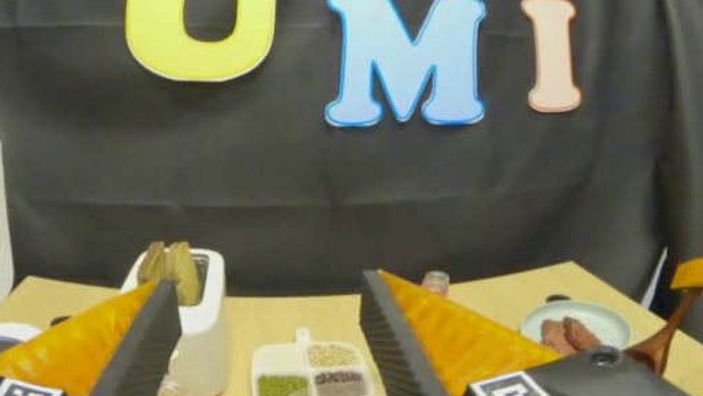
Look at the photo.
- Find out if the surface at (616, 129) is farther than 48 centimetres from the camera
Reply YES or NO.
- YES
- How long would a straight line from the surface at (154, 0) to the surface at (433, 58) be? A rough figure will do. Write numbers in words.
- sixty centimetres
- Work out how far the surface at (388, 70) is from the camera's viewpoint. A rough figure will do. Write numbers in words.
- eighty-seven centimetres
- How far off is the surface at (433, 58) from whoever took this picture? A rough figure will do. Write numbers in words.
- eighty-nine centimetres
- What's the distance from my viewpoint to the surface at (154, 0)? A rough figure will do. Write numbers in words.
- sixty-nine centimetres
